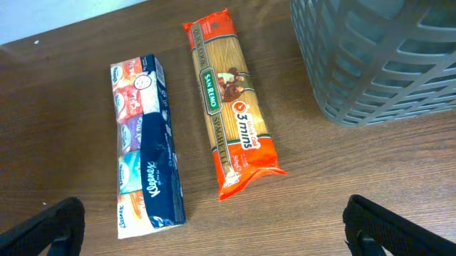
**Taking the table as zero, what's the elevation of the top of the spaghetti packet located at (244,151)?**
4.0 cm.

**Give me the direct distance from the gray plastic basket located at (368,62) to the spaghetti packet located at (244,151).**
18.4 cm.

